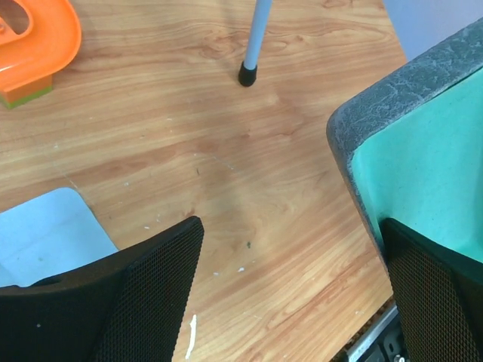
How much does the wrist need to advance for the fingertips to be even with the orange D-shaped toy block? Round it. -> 0.12 meters.
Is the orange D-shaped toy block leftward or rightward of the gripper? -> Left.
